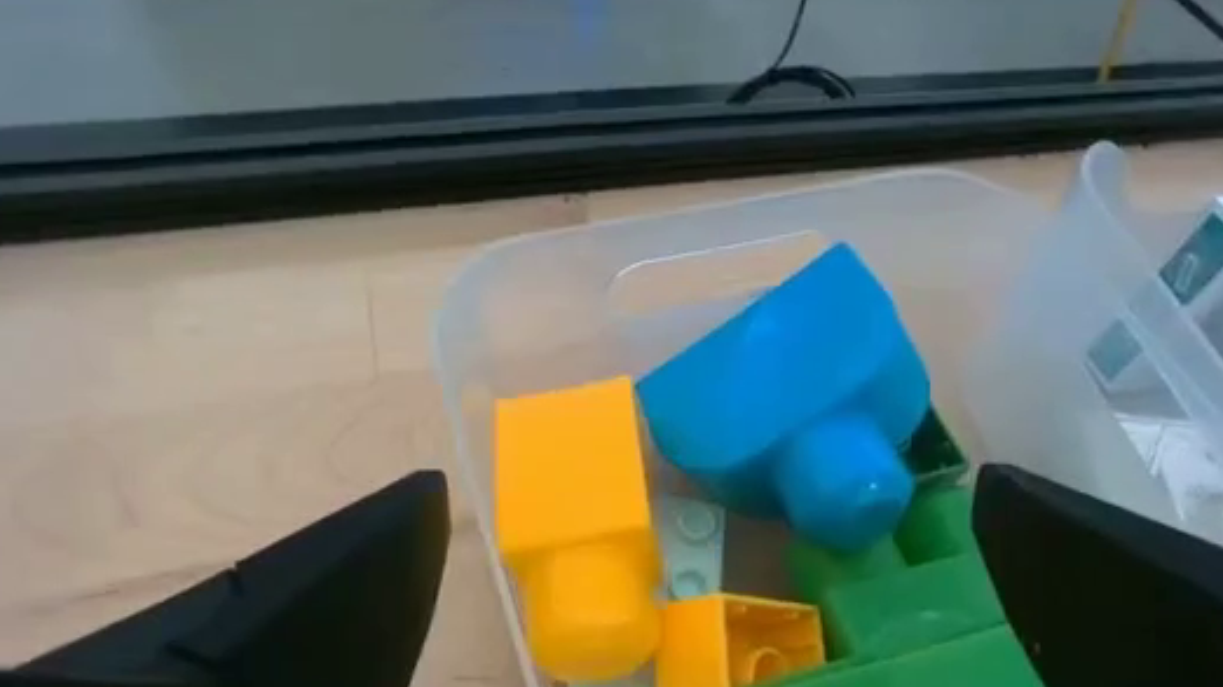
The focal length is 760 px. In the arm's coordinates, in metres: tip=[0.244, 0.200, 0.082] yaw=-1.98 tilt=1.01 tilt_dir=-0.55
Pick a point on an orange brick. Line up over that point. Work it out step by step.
Orange brick: at (575, 512)
Spot straight below the gripper: (641, 602)
Gap right in the picture ≈ -0.013 m
Gap up in the picture ≈ 0.016 m
Picture right, in the arm's axes = (cos(yaw), sin(yaw)) = (cos(-1.98), sin(-1.98)) = (-0.398, -0.917)
Picture up, in the arm's axes = (-sin(yaw), cos(yaw)) = (0.917, -0.398)
Move = gap right × picture right + gap up × picture up = -0.013 × (-0.398, -0.917) + 0.016 × (0.917, -0.398) = (0.020, 0.006) m
Goal = tip + move = (0.244, 0.200) + (0.020, 0.006) = (0.264, 0.206) m
Distance to move = √(0.020² + 0.006²) = 0.021 m
Lined up to begin with (within 0.02 m)? 0.021 ≥ 0.02, so no
